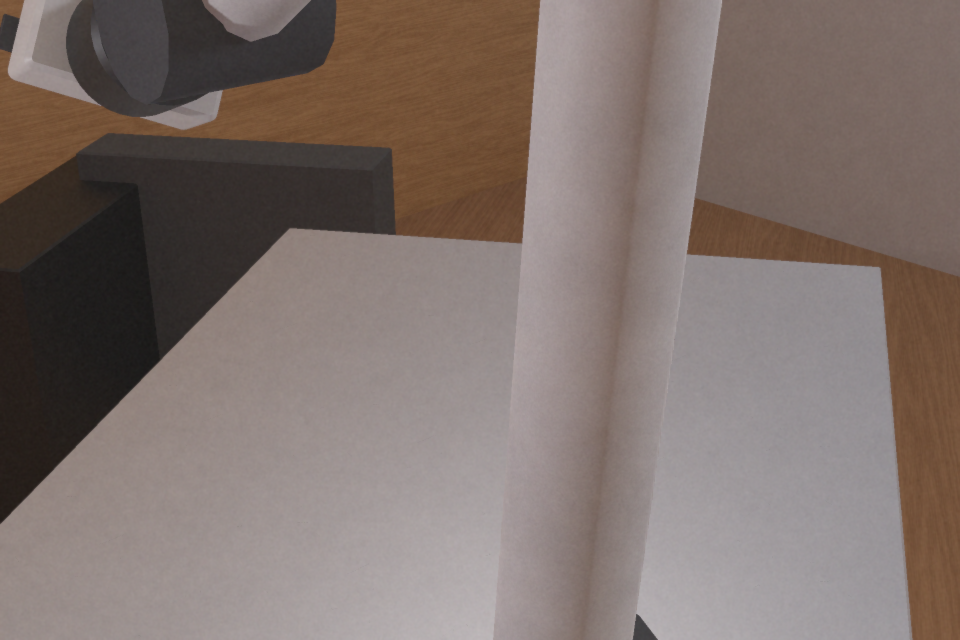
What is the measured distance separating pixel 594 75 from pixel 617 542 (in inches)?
6.71

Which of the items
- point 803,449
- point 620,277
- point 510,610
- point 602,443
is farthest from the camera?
point 803,449

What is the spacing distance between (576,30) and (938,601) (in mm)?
2151

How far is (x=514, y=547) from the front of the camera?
0.495m

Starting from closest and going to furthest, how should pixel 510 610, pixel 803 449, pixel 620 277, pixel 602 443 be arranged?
pixel 620 277 → pixel 602 443 → pixel 510 610 → pixel 803 449

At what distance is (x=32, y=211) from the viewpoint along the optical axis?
254.9cm

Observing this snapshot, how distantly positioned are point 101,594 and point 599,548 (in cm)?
58.3

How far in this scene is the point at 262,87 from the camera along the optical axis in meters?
3.593

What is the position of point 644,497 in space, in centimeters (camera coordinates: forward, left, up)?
(48.2, -5.7, -6.2)

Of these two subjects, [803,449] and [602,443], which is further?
[803,449]

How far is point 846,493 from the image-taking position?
41.97 inches

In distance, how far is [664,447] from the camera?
113.5cm

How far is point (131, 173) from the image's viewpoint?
105.41 inches

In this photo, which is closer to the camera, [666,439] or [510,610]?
[510,610]

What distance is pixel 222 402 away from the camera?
1.221 m

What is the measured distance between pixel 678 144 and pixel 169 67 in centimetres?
22.0

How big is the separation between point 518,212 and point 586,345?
12.012 ft

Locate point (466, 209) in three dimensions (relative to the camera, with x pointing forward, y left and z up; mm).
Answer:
(4117, 40, 327)

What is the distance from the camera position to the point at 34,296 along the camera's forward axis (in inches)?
92.32

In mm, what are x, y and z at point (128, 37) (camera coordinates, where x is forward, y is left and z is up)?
(554, 140, 113)

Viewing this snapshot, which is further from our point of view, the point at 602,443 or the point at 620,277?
the point at 602,443

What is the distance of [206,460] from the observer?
3.705 ft

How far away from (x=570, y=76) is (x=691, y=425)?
79.7 centimetres
